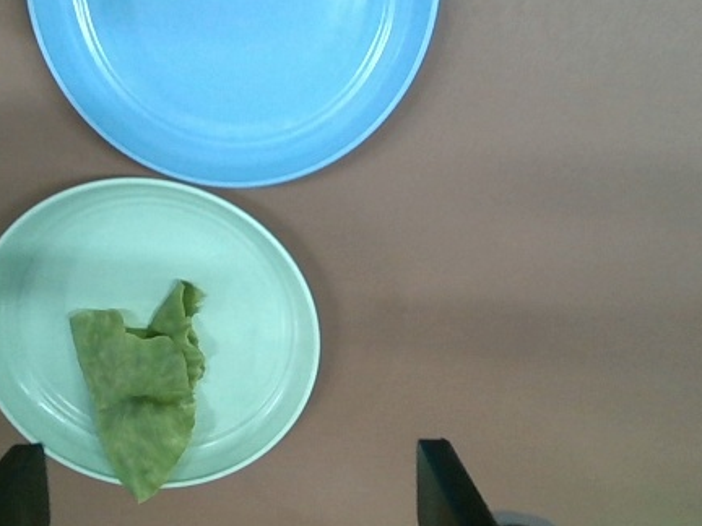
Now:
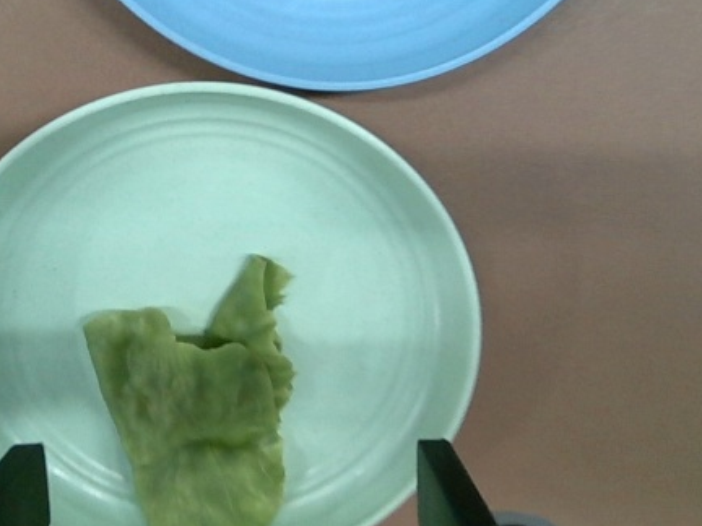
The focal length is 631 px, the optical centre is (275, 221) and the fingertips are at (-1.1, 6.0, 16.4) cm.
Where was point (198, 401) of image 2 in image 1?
[137, 371]
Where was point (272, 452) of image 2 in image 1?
[188, 408]
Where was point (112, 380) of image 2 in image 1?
[86, 354]
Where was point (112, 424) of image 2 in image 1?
[84, 382]
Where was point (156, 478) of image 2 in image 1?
[110, 418]
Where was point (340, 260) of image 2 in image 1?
[237, 286]
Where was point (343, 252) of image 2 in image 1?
[239, 281]
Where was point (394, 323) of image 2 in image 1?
[272, 329]
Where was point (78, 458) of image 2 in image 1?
[63, 404]
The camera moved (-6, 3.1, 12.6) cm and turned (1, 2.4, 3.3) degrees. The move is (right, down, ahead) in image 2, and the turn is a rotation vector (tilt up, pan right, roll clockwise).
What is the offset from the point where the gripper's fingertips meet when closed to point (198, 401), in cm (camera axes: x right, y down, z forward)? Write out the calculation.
Match in image 1: (137, 371)
Lens distortion: small
Without the rotation = (137, 371) rotated by (-1, -2.4, -3.3) degrees = (118, 393)
Shift in x = 118 − 198 = -80 px
Pixels from centre = 118 − 275 = -157 px
Depth = (focal length × move right − pixels from centre × move ahead) ÷ shift = (631 × (-6) − (-157) × 12.6) ÷ (-80) = (-3786 − (-1978.2)) ÷ (-80) = -1807.8 ÷ (-80) = 22.6 cm
Right of the camera = (x − centre x) × depth ÷ focal length = (198 − 275) × 22.6 ÷ 631 = -2.8 cm
Down from the camera = (y − centre y) × depth ÷ focal length = (401 − 221) × 22.6 ÷ 631 = 6.4 cm
From the fingertips = (right, down, depth) − fingertips = (-2.8, 6.4, 22.6) − (-1.1, 6.0, 16.4) = (-1.7, 0.4, 6.2) cm
Between the fingers? no
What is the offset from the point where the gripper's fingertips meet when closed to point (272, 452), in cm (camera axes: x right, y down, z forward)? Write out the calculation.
Match in image 1: (188, 408)
Lens distortion: small
Without the rotation = (188, 408) rotated by (-1, -2.4, -3.3) degrees = (172, 427)
Shift in x = 172 − 272 = -100 px
Pixels from centre = 172 − 275 = -103 px
Depth = (focal length × move right − pixels from centre × move ahead) ÷ shift = (631 × (-6) − (-103) × 12.6) ÷ (-100) = (-3786 − (-1297.8)) ÷ (-100) = -2488.2 ÷ (-100) = 24.9 cm
Right of the camera = (x − centre x) × depth ÷ focal length = (272 − 275) × 24.9 ÷ 631 = -0.1 cm
Down from the camera = (y − centre y) × depth ÷ focal length = (452 − 221) × 24.9 ÷ 631 = 9.1 cm
From the fingertips = (right, down, depth) − fingertips = (-0.1, 9.1, 24.9) − (-1.1, 6.0, 16.4) = (1.0, 3.1, 8.5) cm
Between the fingers? no
